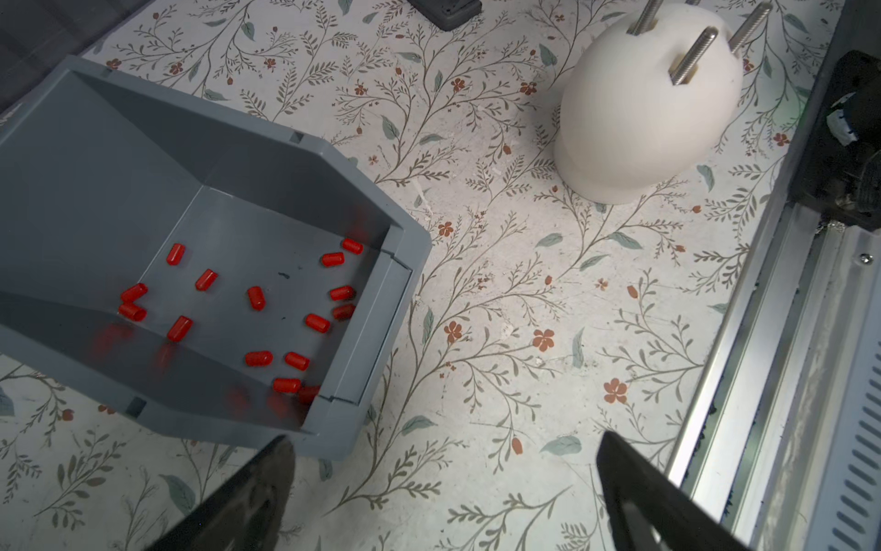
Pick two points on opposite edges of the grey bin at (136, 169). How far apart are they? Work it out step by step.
True span ~ 15.2 cm
Opposite edges: (134, 418), (241, 113)
Apparent span = sqrt((241 - 134)**2 + (418 - 113)**2) = 323 px
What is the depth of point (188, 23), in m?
0.374
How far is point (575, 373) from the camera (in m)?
0.244
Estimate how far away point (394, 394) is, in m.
0.243
